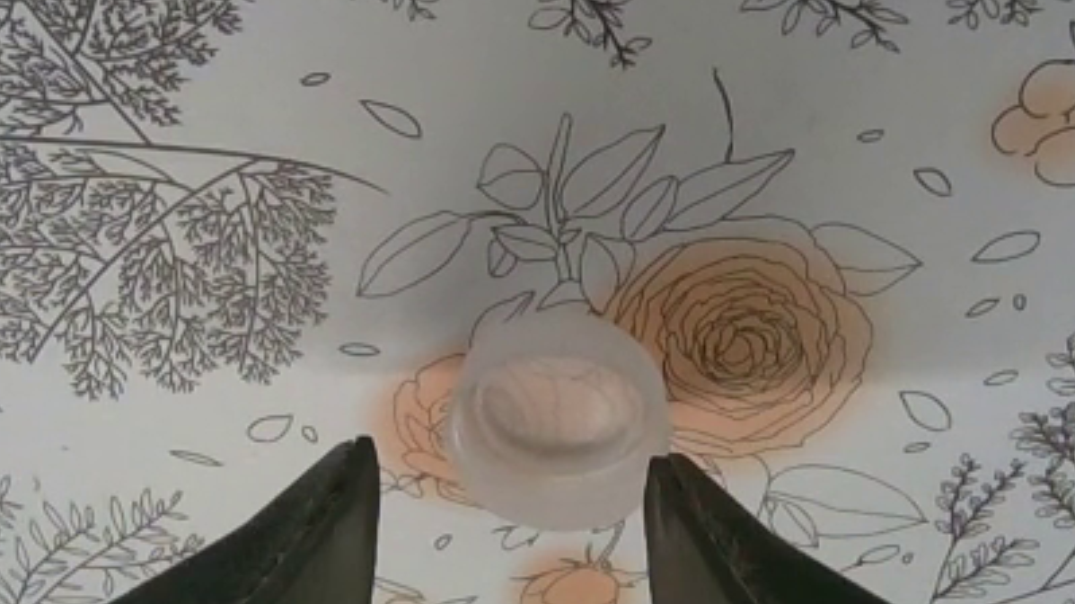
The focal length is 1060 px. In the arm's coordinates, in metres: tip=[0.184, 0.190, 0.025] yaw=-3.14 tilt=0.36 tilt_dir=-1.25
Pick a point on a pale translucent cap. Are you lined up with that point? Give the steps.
Pale translucent cap: at (556, 432)
Going straight down, the gripper lands at: (524, 403)
Gap right in the picture ≈ 0.005 m
Gap up in the picture ≈ -0.005 m
Picture right, in the arm's axes = (cos(yaw), sin(yaw)) = (cos(-3.14), sin(-3.14)) = (-1.000, -0.002)
Picture up, in the arm's axes = (-sin(yaw), cos(yaw)) = (0.002, -1.000)
Move = gap right × picture right + gap up × picture up = 0.005 × (-1.000, -0.002) + (-0.005) × (0.002, -1.000) = (-0.005, 0.005) m
New position = tip + move = (0.184, 0.190) + (-0.005, 0.005) = (0.179, 0.195) m
Distance to move = √((-0.005)² + 0.005²) = 0.007 m
Lined up (within 0.02 m)? 0.007 < 0.02, so yes
